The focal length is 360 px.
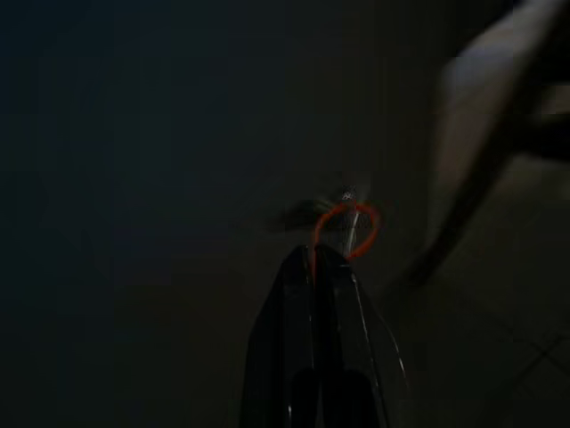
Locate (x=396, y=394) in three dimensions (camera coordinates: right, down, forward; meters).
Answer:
(0.021, 0.034, 0.067)

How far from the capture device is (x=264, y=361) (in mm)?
73

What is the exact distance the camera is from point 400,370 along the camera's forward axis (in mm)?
72

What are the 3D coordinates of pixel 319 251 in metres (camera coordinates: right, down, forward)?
(0.010, 0.010, 0.102)

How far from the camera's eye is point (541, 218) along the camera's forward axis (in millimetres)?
831

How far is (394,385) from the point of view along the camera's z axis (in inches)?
2.70

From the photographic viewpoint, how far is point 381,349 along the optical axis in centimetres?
7.5

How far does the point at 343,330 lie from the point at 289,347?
0.012m

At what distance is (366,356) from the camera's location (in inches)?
2.81

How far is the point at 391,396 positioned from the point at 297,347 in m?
0.020

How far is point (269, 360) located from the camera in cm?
7.3

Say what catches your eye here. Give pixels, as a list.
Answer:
- orange key ring [349,230]

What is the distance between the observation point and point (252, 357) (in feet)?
0.246
